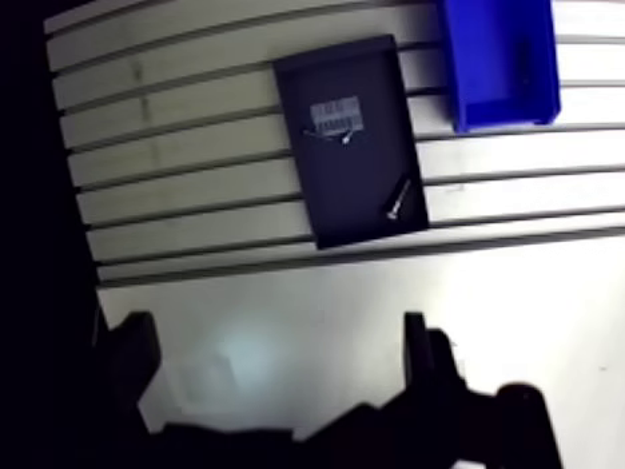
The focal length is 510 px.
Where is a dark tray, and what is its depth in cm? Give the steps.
Pixel: (341, 87)
Edges: (292, 154), (412, 130)
Size in the image = √((412 − 292)² + (154 − 130)²) = 122 px
Physical size ≈ 12.9 cm
Depth = focal length × physical size / size in the image = 510 × 12.9 / 122 = 53.9 cm
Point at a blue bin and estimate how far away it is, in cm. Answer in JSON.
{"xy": [500, 30], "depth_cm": 49.1}
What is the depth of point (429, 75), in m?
0.514
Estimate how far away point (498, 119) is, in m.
0.497
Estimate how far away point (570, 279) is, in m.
0.586
